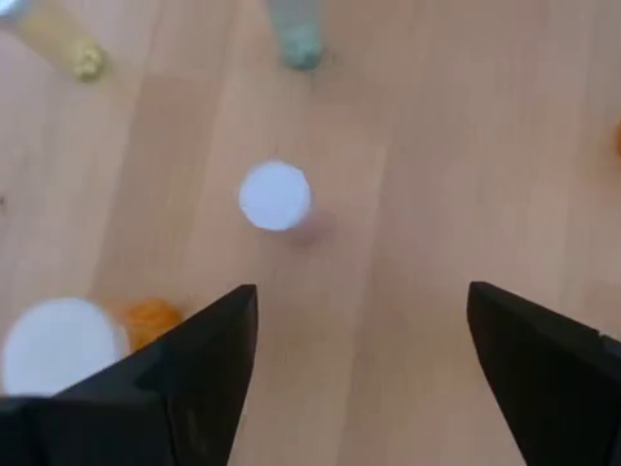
Q1. Estimate the left/right move needed to align the gripper with the small pale teal bottle @ x=291, y=33.
A) right: 28 mm
B) left: 28 mm
A1. B

Q2. Estimate the left/right move needed to align the gripper with the white cap @ x=66, y=341.
A) left: 107 mm
B) right: 107 mm
A2. A

Q3. How much more forward travel do the fingers need to be level with the white cap @ x=66, y=341?
A) 33 mm
B) 60 mm
C) 18 mm
D) 10 mm
A3. A

Q4. what depth is the small pale teal bottle @ x=291, y=33 at
A) 50 mm
B) 98 mm
C) 194 mm
A4. C

Q5. What's the image-vertical offset of the small pale teal bottle @ x=291, y=33 from the gripper's line in the wrist camera?
A) down: 74 mm
B) up: 74 mm
A5. B

